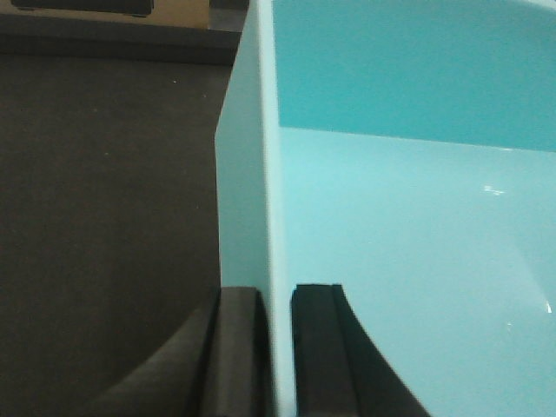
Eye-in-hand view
The spot at pixel (x=515, y=71) lies at roughly 24 cm from the camera.
The blue bin at (x=391, y=261) lies at roughly 23 cm from the camera.
The spot at pixel (x=461, y=108) lies at roughly 25 cm from the camera.
The spot at pixel (x=87, y=58) lies at roughly 79 cm from the camera.
